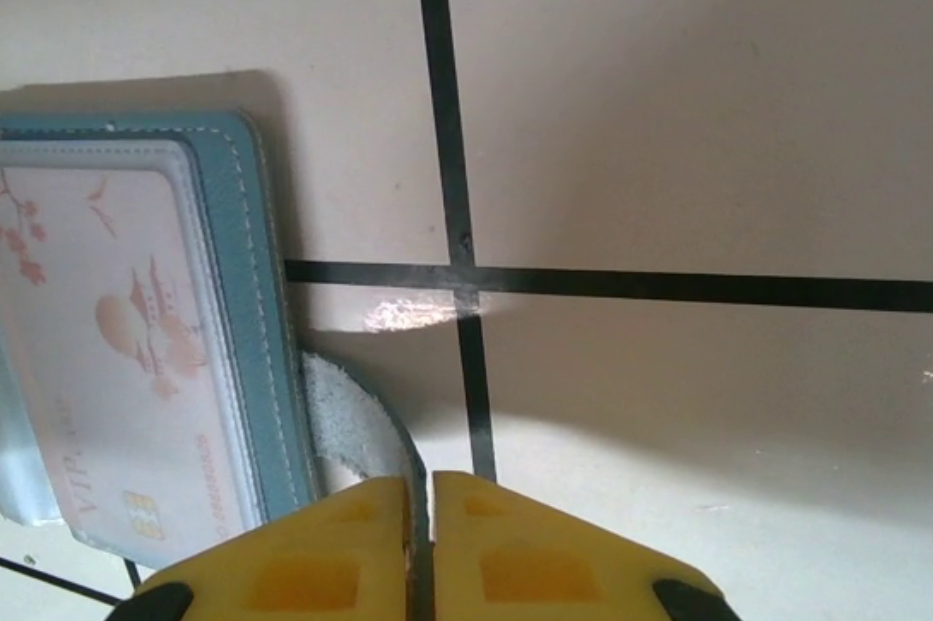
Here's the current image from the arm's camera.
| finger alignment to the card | Left: 5.7 cm, then up: 2.0 cm |
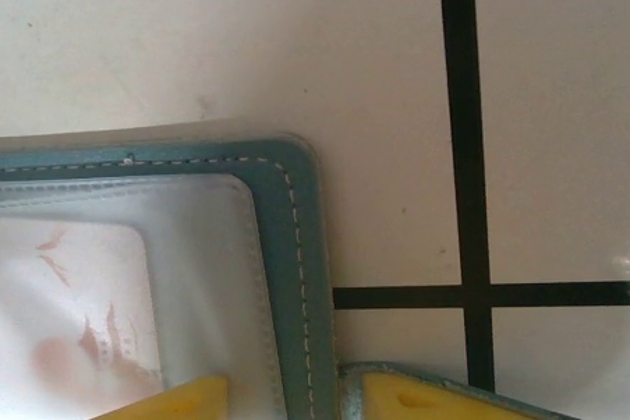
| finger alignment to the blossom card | Left: 4.8 cm, then up: 1.1 cm |
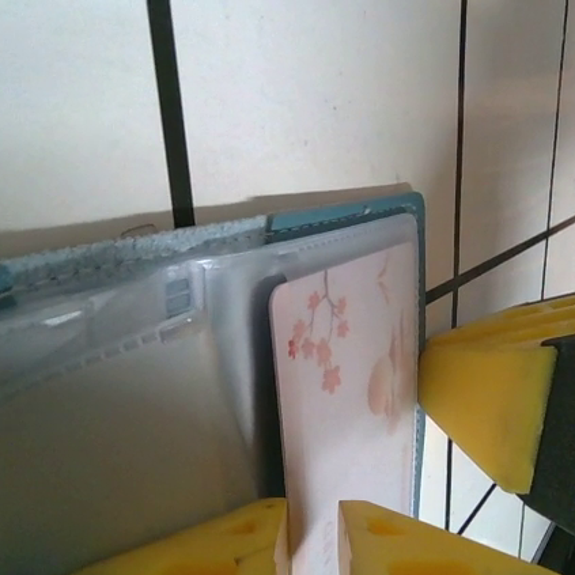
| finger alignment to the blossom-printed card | Right: 0.6 cm, then up: 2.7 cm |
